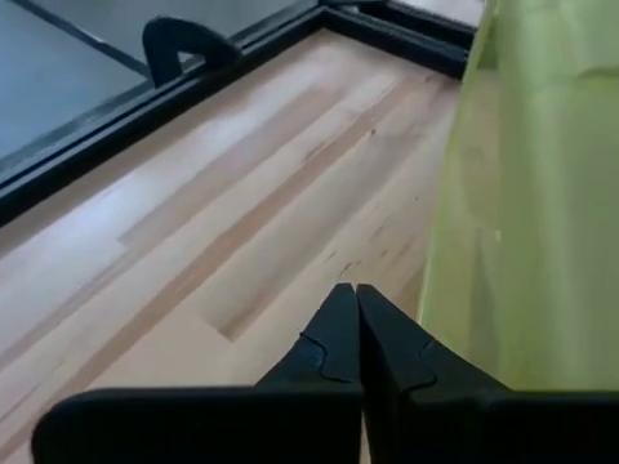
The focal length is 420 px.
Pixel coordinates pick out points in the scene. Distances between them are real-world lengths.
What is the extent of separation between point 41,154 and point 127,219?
90 mm

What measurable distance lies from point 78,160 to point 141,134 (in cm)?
5.3

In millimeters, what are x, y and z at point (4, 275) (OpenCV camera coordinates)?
(-189, 27, 263)

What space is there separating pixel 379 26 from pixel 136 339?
385 mm

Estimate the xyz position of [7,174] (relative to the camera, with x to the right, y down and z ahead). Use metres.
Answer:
(-0.213, -0.040, 0.299)

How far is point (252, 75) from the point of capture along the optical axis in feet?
1.33

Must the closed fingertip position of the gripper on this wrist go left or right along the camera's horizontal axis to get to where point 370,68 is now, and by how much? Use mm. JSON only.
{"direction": "right", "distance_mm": 47}

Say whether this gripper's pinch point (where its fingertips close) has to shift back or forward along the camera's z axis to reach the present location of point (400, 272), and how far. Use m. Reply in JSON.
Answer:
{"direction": "forward", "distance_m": 0.152}

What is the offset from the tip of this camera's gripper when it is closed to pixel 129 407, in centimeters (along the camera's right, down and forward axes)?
(-2.9, -0.5, -7.4)

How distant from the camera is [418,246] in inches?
10.77

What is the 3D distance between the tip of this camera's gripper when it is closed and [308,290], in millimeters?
146

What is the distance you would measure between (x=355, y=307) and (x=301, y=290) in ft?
0.54

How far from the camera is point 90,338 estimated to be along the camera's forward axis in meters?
0.24

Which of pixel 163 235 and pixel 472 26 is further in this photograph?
pixel 472 26

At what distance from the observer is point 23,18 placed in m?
2.29

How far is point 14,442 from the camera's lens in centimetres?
20.3

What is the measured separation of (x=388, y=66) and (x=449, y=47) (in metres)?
0.06

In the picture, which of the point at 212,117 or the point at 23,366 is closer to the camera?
the point at 23,366

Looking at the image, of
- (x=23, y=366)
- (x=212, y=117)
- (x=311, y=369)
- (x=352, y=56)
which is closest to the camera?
(x=311, y=369)

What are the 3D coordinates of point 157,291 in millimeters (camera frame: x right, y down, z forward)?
(-91, 36, 255)

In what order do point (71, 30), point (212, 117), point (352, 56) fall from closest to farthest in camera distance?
point (212, 117), point (352, 56), point (71, 30)

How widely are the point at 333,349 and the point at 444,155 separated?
11.45 inches

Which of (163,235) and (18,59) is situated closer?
(163,235)

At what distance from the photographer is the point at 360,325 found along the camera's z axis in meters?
0.08

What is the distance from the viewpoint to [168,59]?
0.40 metres

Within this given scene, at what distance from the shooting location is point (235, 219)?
28.9 cm

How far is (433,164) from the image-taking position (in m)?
0.32
